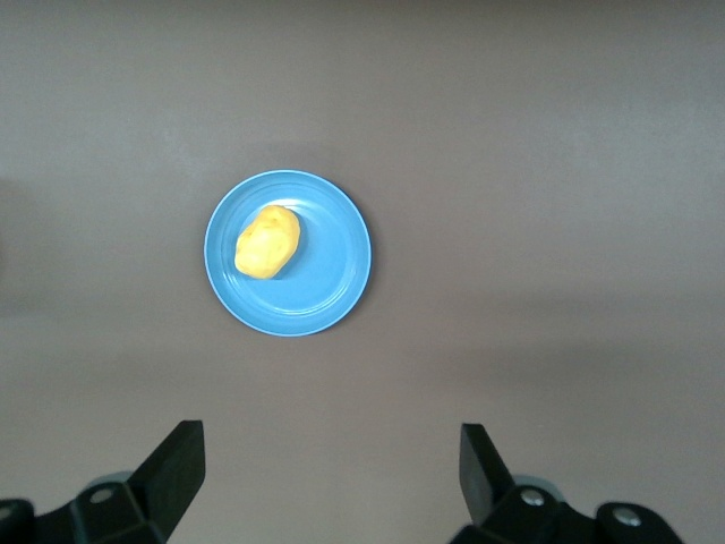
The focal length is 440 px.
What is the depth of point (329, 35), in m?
0.51
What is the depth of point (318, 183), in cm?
51.3
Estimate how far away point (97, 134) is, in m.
0.53
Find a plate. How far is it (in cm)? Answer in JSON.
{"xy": [321, 283], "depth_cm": 53.9}
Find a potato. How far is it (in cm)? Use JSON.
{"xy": [267, 243], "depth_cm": 48.8}
